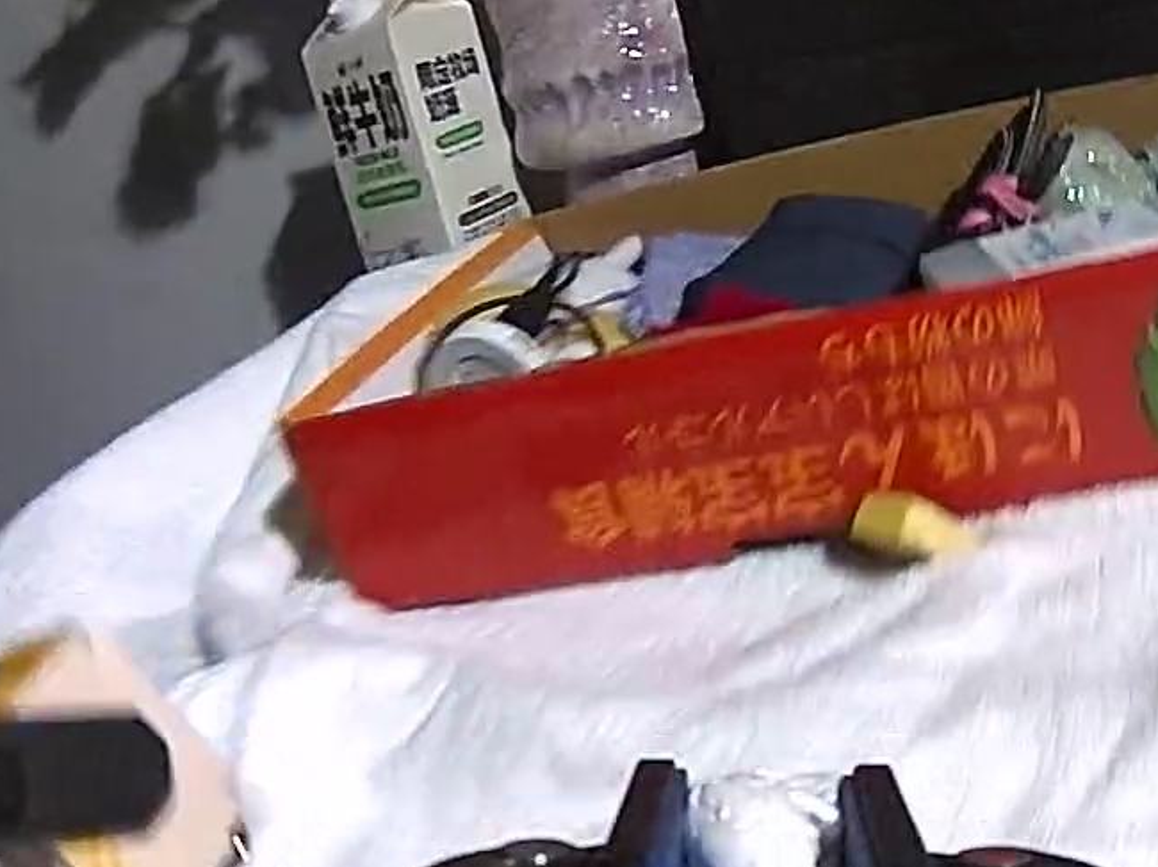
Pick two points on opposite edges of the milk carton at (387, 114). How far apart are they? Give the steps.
Actual span ≈ 9.4 cm
Opposite edges: (328, 132), (495, 84)
Apparent span = √((495 - 328)² + (132 - 84)²) = 174 px
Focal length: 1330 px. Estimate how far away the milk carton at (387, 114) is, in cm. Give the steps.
Distance = focal length · actual span / apparent span = 1330 · 9.4 / 174 = 71.9 cm
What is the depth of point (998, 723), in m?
0.261
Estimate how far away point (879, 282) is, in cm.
44.1
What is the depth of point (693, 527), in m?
0.376
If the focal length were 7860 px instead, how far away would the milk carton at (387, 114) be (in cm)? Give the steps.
Distance = focal length · actual span / apparent span = 7860 · 9.4 / 174 = 424.6 cm
